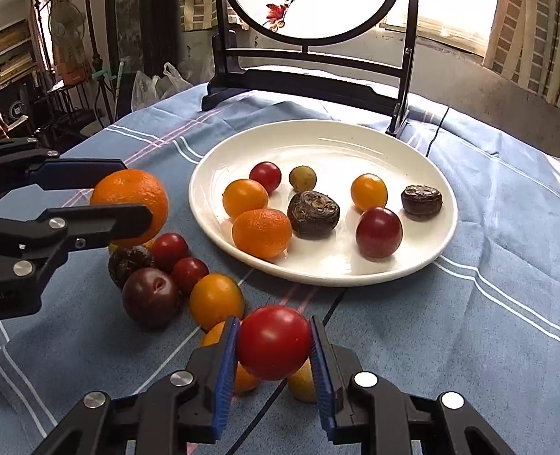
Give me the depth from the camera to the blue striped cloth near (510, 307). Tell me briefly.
Looks like 19.2 centimeters.
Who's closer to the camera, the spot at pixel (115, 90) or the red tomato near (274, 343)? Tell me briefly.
I'd say the red tomato near (274, 343).
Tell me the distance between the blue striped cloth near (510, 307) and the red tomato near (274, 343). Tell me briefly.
It comes to 22.9 centimeters.
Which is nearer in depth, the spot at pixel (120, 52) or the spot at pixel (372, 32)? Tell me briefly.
Going with the spot at pixel (372, 32).
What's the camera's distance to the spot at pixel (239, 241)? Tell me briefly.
Roughly 21.3 centimeters.
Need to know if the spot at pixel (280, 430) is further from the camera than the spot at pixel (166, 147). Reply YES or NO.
NO
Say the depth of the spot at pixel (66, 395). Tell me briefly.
About 13.9 centimeters from the camera.
